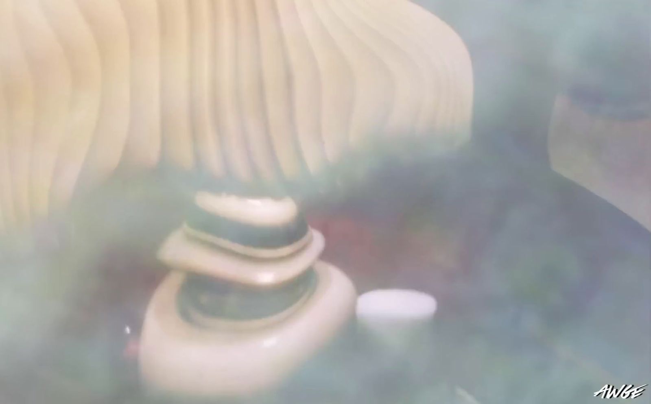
Q: I'd like to know the distance between the white lid located at (x=396, y=305) and the ceramic lamp base located at (x=239, y=345).
A: 239 mm
B: 133 mm
A: B
Q: Distance, the surface at (x=405, y=298) to the surface at (x=211, y=327)?
A: 87 mm
B: 159 mm
A: B
Q: Say the depth of the white lid.
A: 326 mm
B: 665 mm
A: B
Q: Say the depth of the ceramic lamp base.
A: 1299 mm
B: 632 mm
A: B
Q: the depth at the surface at (x=153, y=270)?
A: 2836 mm
B: 1340 mm
C: 633 mm
A: C
